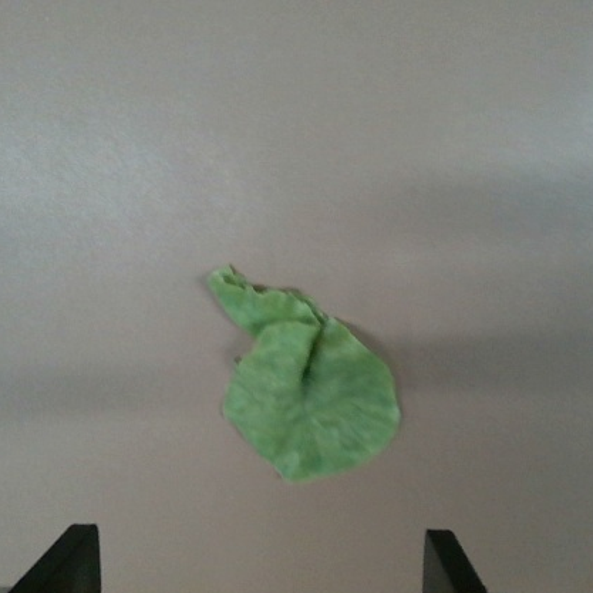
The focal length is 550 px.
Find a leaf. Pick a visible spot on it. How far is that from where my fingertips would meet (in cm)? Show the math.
Where the fingertips would meet: at (262, 555), depth ≈ 16.4 cm
Leaf: at (310, 397), depth ≈ 34.0 cm
Forward = object depth − fingertip depth = 34.0 − 16.4 = 17.6 cm
Right of the fingertips ≈ 1.8 cm
Down from the fingertips ≈ -3.1 cm
Total distance = √(forward² + right² + down²) = √(17.6² + 1.8² + (-3.1)²) = 18.0 cm
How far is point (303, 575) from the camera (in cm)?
38.1
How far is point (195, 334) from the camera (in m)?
0.338
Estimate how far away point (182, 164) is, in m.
0.311
